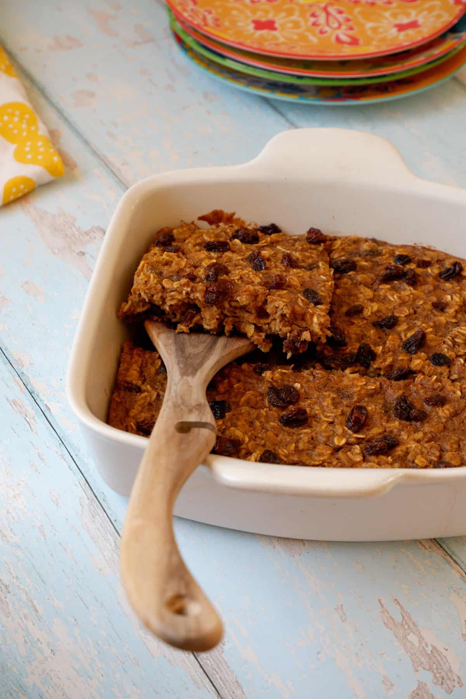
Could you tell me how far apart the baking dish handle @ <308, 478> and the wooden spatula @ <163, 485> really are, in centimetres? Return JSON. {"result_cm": 8.3}
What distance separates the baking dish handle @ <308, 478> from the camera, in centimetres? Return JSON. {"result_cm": 62.0}
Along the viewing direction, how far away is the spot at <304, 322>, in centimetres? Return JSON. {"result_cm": 73.0}
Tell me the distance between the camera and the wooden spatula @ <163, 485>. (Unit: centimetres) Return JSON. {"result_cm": 59.7}
